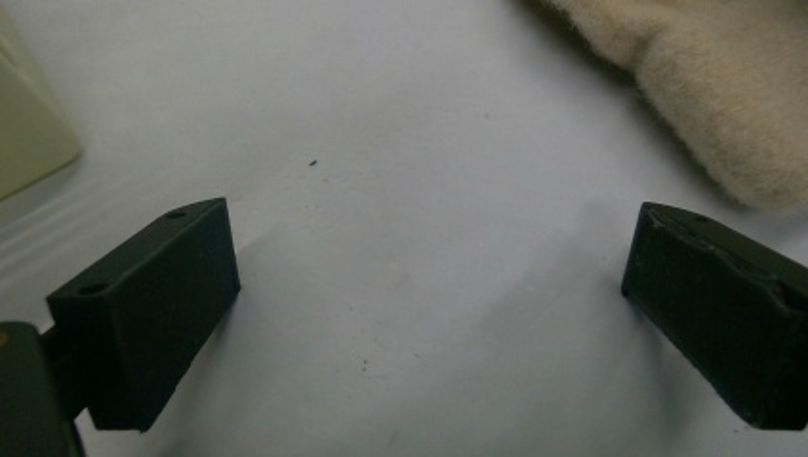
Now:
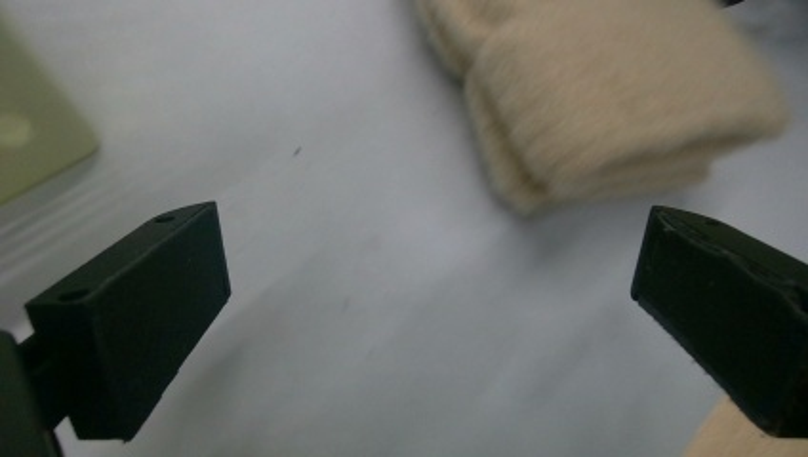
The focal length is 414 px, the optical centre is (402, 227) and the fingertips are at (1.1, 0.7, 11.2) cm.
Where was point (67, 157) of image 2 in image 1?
[44, 164]
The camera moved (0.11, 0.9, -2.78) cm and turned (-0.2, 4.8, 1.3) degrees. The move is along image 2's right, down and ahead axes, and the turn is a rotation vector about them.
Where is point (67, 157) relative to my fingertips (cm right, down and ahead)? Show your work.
In image 1: (44, 164)
Lens distortion: small
With the camera's turn undone = (44, 164) rotated by (0.2, -4.8, -1.3) degrees = (-23, 167)
Shift in x = -23 − 67 = -90 px
Pixels from centre = -23 − 402 = -425 px
Depth = (focal length × move right − pixels from centre × move ahead) / shift = (414 × 0.11 − (-425) × (-2.78)) / (-90) = (45.54 − 1181.5) / (-90) = -1135.96 / (-90) = 12.6 cm
Right of the camera = (x − centre x) × depth / focal length = (67 − 402) × 12.6 / 414 = -10.2 cm
Down from the camera = (y − centre y) × depth / focal length = (157 − 227) × 12.6 / 414 = -2.1 cm
From the fingertips = (right, down, depth) − fingertips = (-10.2, -2.1, 12.6) − (1.1, 0.7, 11.2) = (-11.3, -2.8, 1.4) cm
Between the fingers? no
